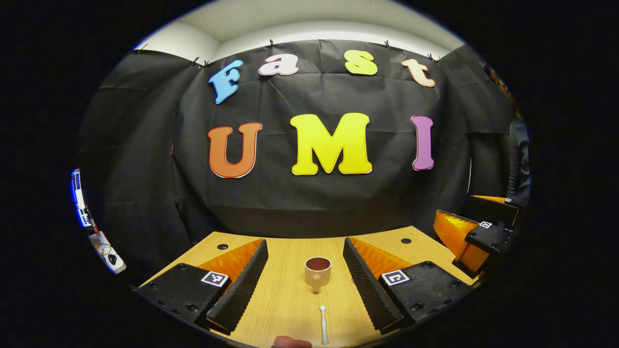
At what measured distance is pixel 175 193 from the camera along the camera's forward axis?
0.579m

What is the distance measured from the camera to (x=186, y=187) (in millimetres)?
623

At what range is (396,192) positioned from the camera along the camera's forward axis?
62.8 centimetres

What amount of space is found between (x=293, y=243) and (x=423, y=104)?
99.6 cm

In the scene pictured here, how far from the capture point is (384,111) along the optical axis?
2.001 feet

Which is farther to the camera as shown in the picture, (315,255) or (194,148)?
(194,148)

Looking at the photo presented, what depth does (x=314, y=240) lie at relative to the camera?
0.639m

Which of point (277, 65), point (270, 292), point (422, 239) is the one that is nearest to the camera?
point (270, 292)

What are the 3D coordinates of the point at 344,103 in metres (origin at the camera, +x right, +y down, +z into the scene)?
(0.164, -0.388, 0.618)

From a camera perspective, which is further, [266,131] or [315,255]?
[266,131]

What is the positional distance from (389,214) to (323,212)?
324 mm

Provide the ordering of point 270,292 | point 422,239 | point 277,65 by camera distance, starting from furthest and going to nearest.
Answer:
point 277,65, point 422,239, point 270,292

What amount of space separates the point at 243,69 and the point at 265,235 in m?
1.027

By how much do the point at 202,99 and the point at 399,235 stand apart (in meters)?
1.321

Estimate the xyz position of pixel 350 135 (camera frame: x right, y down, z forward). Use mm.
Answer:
(184, -210, 626)

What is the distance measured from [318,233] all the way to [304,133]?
507 mm

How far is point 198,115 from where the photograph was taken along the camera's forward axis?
0.618 meters

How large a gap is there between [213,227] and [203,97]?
82.9 centimetres

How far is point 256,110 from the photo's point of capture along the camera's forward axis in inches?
25.36

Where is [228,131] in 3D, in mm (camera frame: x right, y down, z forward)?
(-386, -256, 643)

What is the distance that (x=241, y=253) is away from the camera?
0.352 feet

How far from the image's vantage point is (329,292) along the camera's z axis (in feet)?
1.060
